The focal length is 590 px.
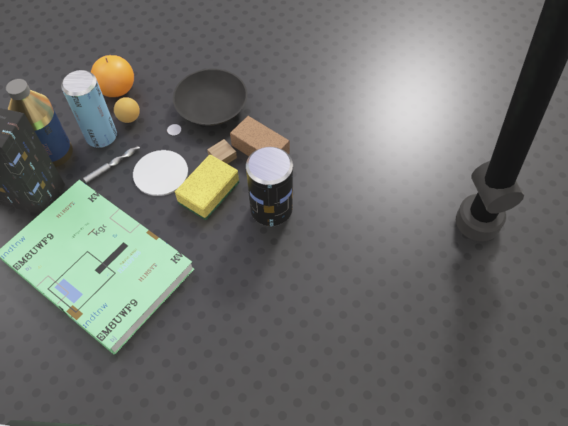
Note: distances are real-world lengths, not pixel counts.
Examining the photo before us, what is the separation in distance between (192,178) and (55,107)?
31.8 cm

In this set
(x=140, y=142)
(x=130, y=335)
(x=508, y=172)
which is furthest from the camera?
(x=140, y=142)

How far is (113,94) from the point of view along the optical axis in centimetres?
102.3

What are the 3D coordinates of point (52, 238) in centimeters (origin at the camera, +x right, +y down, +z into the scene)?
(-34.5, 3.9, 87.6)

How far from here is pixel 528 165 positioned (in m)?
0.970

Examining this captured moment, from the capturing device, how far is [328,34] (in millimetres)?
1136

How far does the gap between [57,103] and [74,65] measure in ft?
0.306

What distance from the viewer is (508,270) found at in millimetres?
871

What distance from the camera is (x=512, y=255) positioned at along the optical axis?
2.900 feet

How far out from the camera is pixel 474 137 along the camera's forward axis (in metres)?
1.002

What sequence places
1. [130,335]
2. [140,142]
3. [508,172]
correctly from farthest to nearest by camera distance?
[140,142] → [130,335] → [508,172]

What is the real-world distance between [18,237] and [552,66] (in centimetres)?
74.7

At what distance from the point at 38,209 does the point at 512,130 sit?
0.692m

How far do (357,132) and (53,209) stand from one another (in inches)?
20.00

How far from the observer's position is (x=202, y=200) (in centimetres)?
89.8

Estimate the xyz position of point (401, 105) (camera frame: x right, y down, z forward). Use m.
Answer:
(0.207, -0.190, 1.040)

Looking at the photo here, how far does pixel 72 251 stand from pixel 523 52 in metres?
0.874

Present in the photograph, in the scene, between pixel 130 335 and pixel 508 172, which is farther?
pixel 130 335

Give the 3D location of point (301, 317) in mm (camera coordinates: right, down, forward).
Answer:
(25, 148, 835)

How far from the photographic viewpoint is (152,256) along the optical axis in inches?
33.83

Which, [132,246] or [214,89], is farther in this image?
[214,89]

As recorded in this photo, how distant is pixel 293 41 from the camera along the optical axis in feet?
3.696
